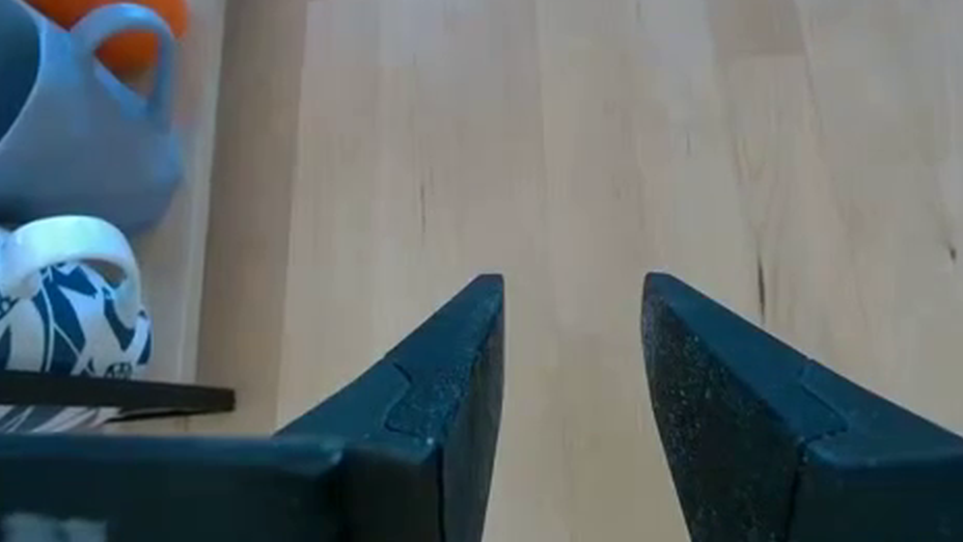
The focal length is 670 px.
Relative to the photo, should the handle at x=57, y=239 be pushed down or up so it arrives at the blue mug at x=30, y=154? up
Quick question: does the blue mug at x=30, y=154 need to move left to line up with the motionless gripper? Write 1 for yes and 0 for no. 0
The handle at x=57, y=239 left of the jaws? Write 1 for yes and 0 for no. 1
